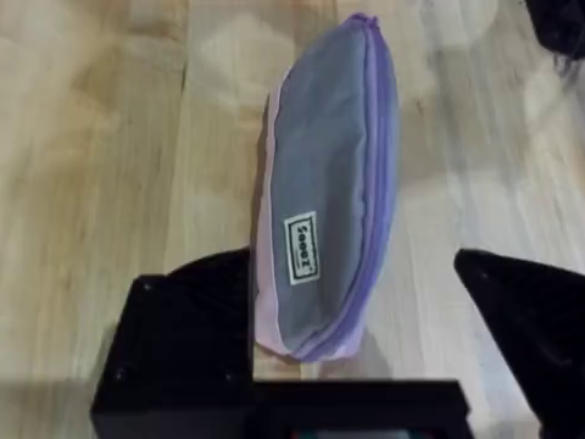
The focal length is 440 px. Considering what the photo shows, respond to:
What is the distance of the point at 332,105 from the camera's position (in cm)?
27.6

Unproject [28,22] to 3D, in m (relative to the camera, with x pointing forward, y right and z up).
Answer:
(0.309, -0.191, 0.143)

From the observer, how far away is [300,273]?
26.7 centimetres

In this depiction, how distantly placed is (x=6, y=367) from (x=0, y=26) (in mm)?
235

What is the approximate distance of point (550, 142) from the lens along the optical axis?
1.490 ft

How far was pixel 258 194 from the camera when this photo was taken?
321mm

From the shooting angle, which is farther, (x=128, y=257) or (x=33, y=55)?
(x=33, y=55)

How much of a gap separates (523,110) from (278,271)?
12.93 inches

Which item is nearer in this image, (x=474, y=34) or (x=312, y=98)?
(x=312, y=98)

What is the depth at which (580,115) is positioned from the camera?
1.600 feet

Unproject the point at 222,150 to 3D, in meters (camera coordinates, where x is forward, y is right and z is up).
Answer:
(0.325, -0.052, 0.051)

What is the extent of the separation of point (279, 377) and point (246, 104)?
20.4cm

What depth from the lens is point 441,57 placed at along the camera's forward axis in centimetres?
45.0

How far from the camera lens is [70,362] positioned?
24.0 centimetres

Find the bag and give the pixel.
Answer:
(327, 209)

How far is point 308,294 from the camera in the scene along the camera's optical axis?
26.1 cm

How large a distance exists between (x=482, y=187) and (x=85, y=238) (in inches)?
12.71

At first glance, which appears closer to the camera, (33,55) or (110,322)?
(110,322)
